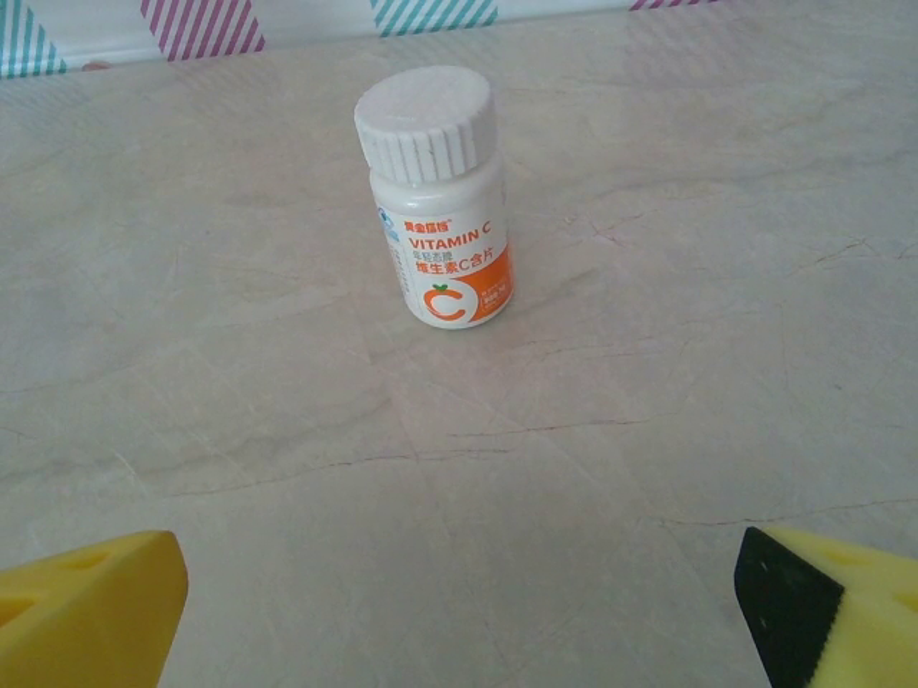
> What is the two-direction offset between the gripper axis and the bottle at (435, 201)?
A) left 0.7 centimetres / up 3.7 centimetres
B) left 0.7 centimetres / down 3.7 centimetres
A) left 0.7 centimetres / up 3.7 centimetres
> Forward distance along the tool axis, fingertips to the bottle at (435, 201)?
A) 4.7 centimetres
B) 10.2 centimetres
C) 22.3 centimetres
B) 10.2 centimetres
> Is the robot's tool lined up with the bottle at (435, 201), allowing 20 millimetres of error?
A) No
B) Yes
A) No
